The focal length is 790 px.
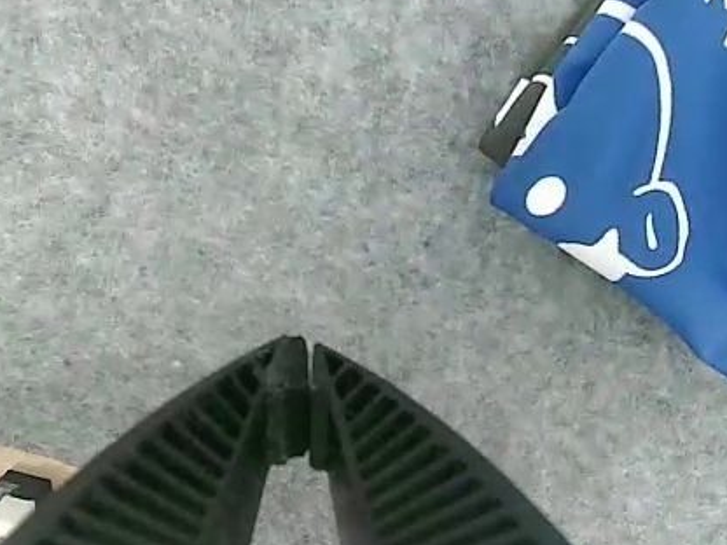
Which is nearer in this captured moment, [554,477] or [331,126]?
[331,126]

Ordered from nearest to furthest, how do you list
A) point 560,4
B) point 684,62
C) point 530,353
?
point 684,62 → point 560,4 → point 530,353

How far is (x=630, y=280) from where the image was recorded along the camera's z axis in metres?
0.231

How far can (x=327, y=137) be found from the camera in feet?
0.787

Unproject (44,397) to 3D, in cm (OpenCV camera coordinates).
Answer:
(-9.9, 3.9, 24.8)

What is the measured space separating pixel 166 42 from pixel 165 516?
0.168 meters

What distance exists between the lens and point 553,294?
262mm

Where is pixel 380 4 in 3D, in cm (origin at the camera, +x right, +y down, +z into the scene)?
(0.5, -8.0, 23.2)

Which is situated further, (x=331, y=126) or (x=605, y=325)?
(x=605, y=325)

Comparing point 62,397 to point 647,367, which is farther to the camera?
point 647,367

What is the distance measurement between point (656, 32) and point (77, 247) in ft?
0.582

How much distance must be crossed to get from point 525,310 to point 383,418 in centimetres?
15.5

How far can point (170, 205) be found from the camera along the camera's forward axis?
23.9 centimetres

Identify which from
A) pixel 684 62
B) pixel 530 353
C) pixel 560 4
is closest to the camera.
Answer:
pixel 684 62

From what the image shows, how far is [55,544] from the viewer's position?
85 millimetres

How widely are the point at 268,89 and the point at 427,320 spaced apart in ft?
0.294

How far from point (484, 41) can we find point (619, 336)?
0.359ft

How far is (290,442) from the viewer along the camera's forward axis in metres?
0.125

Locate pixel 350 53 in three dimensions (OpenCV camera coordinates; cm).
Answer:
(-0.4, -6.6, 23.5)

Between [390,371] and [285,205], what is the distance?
0.065 metres

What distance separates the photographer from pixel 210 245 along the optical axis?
0.243 m

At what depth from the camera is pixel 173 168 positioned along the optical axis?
236 mm

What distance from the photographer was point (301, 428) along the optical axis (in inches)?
4.95
